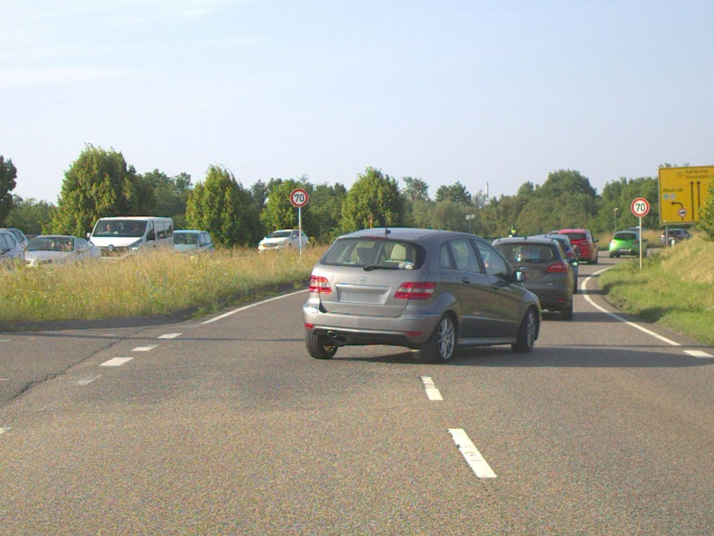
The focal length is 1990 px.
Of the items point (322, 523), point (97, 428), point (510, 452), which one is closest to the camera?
point (322, 523)

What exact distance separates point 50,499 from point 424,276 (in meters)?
12.0

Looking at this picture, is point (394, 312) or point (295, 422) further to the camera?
point (394, 312)

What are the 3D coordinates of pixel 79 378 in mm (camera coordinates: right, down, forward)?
(-2844, 1128, 20298)

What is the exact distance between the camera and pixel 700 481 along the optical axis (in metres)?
12.6

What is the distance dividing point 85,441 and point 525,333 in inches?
462

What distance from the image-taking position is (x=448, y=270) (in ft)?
76.9

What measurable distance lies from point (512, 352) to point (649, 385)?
5185 millimetres

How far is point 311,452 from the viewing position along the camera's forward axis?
545 inches

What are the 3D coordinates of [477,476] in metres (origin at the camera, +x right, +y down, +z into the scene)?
(0.76, 1.31, 12.57)

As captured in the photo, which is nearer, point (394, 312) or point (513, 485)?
point (513, 485)

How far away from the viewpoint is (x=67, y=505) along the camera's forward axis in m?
11.0

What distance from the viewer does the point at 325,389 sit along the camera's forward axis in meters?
19.4

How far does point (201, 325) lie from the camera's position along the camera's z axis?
31.3 meters

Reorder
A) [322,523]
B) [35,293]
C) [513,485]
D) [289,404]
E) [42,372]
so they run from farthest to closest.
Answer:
1. [35,293]
2. [42,372]
3. [289,404]
4. [513,485]
5. [322,523]

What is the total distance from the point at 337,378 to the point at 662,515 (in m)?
10.2

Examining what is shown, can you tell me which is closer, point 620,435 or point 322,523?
point 322,523

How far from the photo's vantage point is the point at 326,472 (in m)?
12.8

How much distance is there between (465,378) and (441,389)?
5.60ft

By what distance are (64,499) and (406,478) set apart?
235cm

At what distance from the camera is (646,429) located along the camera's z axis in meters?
16.0

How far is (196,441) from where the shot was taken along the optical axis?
14425 millimetres

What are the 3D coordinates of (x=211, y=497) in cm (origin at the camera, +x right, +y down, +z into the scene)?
(-84, 131, 1143)
